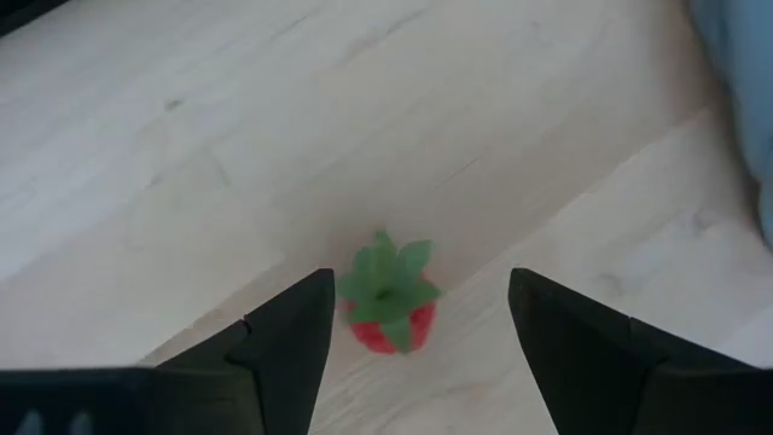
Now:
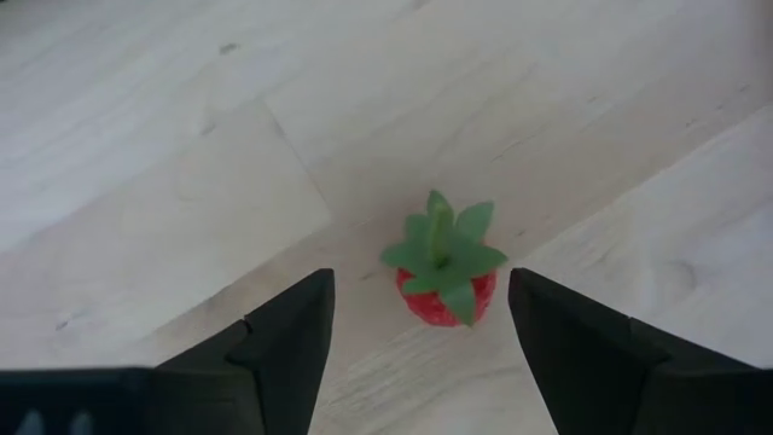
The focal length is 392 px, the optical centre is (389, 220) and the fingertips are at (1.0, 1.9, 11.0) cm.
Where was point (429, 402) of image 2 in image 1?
[386, 425]
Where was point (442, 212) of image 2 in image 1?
[384, 248]
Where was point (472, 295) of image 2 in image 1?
[408, 326]
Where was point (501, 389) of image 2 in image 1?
[451, 408]
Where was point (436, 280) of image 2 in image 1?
[377, 311]
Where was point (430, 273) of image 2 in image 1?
[372, 304]
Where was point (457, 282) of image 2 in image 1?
[397, 314]
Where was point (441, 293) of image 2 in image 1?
[381, 323]
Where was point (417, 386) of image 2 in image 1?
[373, 411]
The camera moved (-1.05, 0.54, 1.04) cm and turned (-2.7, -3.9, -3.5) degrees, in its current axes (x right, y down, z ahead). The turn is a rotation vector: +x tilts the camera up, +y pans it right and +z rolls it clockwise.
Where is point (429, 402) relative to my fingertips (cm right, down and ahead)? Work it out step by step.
Same point in image 1: (386, 425)
Lens distortion: small
With the camera's turn undone = (386, 425) rotated by (2.7, 3.9, 3.5) degrees = (401, 402)
Parallax in x = 401 − 429 = -28 px
Pixels from centre = 401 − 389 = 12 px
Depth = (focal length × move right − pixels from centre × move ahead) ÷ parallax = (392 × (-1.05) − 12 × 1.04) ÷ (-28) = (-411.6 − 12.48) ÷ (-28) = -424.08 ÷ (-28) = 15.1 cm
Right of the camera = (x − centre x) × depth ÷ focal length = (429 − 389) × 15.1 ÷ 392 = 1.5 cm
Down from the camera = (y − centre y) × depth ÷ focal length = (402 − 220) × 15.1 ÷ 392 = 7.0 cm
From the fingertips = (right, down, depth) − fingertips = (1.5, 7.0, 15.1) − (1.0, 1.9, 11.0) = (0.5, 5.1, 4.1) cm
Between the fingers? no
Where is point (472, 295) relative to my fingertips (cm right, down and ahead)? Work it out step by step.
Same point in image 1: (408, 326)
Lens distortion: small
With the camera's turn undone = (408, 326) rotated by (2.7, 3.9, 3.5) degrees = (429, 309)
Parallax in x = 429 − 472 = -43 px
Pixels from centre = 429 − 389 = 40 px
Depth = (focal length × move right − pixels from centre × move ahead) ÷ parallax = (392 × (-1.05) − 40 × 1.04) ÷ (-43) = (-411.6 − 41.6) ÷ (-43) = -453.2 ÷ (-43) = 10.5 cm
Right of the camera = (x − centre x) × depth ÷ focal length = (472 − 389) × 10.5 ÷ 392 = 2.2 cm
Down from the camera = (y − centre y) × depth ÷ focal length = (295 − 220) × 10.5 ÷ 392 = 2.0 cm
From the fingertips = (right, down, depth) − fingertips = (2.2, 2.0, 10.5) − (1.0, 1.9, 11.0) = (1.2, 0.1, -0.5) cm
Between the fingers? yes
